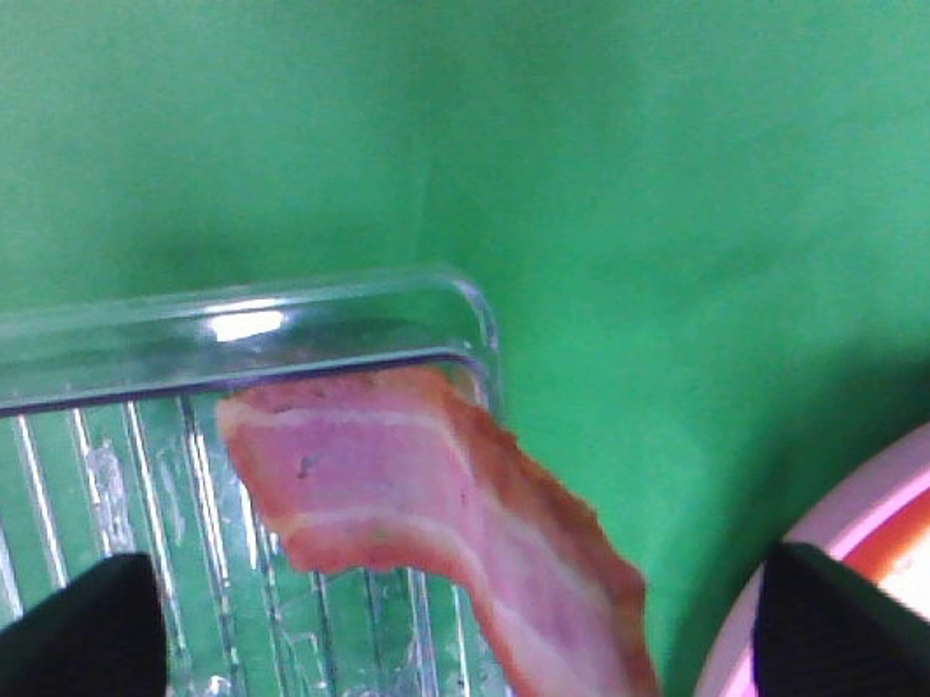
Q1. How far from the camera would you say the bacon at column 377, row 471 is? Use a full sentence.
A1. From the lens, the bacon at column 377, row 471 is about 0.187 m away.

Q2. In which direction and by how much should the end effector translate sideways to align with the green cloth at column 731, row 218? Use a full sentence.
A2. The lateral offset of the green cloth at column 731, row 218 from the gripper fingertips is 0.061 m to the right.

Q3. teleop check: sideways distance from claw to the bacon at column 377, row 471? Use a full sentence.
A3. The arm's lateral step to align the jaws with the bacon at column 377, row 471 is 0.016 m to the left.

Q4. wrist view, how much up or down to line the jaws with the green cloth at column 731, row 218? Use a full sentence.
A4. Viewed through the wrist-mounted camera, the green cloth at column 731, row 218 is displaced vertically from the gripper's boresight by 0.039 m up.

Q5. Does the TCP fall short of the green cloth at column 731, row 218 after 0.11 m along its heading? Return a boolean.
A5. false

